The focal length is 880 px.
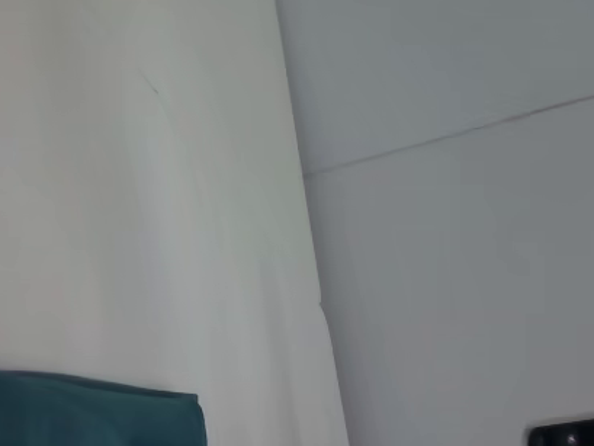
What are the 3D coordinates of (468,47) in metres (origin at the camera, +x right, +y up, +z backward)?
(0.203, 0.209, -1.068)

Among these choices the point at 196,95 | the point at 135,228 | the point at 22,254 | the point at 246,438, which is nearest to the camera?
the point at 22,254

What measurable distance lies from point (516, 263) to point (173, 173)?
513 millimetres

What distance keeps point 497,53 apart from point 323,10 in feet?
0.757

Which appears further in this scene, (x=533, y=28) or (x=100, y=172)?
(x=533, y=28)

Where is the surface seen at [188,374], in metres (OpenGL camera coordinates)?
(-0.063, -0.087, -0.506)

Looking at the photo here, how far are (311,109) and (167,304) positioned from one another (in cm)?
63.7

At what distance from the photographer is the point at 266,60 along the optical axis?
1.010 meters

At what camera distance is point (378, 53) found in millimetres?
1101

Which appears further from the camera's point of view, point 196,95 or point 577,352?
point 577,352

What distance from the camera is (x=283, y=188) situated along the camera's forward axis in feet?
3.062

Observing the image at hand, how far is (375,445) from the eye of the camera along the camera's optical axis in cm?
95.0

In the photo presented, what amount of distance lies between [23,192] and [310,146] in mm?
736

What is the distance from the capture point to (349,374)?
38.66 inches

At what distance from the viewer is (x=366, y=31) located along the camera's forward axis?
1.115 meters

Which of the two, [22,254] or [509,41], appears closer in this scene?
[22,254]

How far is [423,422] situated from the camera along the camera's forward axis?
0.945m

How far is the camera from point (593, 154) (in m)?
0.985

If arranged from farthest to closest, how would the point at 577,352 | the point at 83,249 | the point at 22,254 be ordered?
1. the point at 577,352
2. the point at 83,249
3. the point at 22,254

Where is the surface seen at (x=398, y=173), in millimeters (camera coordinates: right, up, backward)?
(118, 58, -1042)

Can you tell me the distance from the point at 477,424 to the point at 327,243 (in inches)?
10.25

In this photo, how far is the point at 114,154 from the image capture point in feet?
1.569

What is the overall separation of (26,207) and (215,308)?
0.240m
